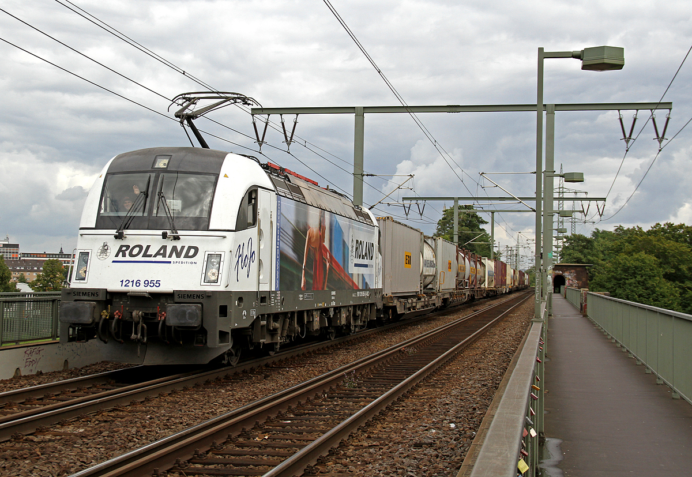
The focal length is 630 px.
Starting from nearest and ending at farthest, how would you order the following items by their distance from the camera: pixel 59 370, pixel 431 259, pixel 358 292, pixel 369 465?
1. pixel 369 465
2. pixel 59 370
3. pixel 358 292
4. pixel 431 259

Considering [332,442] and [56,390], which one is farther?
[56,390]

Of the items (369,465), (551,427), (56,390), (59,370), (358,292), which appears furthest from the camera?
(358,292)

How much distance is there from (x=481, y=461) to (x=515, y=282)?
7981 centimetres

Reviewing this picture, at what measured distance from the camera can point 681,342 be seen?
8789 millimetres

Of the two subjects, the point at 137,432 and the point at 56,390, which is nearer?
the point at 137,432

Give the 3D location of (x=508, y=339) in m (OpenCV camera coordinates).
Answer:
(4.95, 3.07, 19.20)

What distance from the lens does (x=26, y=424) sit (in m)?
6.89

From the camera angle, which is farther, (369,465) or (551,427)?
(551,427)

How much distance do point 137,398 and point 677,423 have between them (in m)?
6.99

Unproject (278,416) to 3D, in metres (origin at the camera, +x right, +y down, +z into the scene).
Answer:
(-0.86, 2.27, 8.07)

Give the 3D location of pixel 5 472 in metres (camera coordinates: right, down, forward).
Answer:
(-2.99, 2.06, 5.54)

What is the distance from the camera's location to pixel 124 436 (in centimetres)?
675

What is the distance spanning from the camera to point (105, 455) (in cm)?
610

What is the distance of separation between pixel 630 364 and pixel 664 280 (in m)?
44.6

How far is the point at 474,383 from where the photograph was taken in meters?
11.1

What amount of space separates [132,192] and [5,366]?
3.40 m

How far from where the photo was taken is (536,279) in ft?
60.8

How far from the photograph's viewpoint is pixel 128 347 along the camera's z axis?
10.1 metres

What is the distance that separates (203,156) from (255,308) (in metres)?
2.69

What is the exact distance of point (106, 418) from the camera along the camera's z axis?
7609mm

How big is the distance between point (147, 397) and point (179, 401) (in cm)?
50

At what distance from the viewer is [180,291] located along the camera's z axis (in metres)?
9.45
